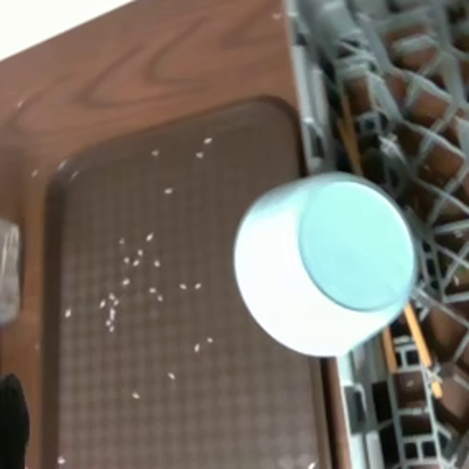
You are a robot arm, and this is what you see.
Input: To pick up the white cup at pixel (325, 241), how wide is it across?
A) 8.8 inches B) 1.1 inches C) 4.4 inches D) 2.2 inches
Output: C) 4.4 inches
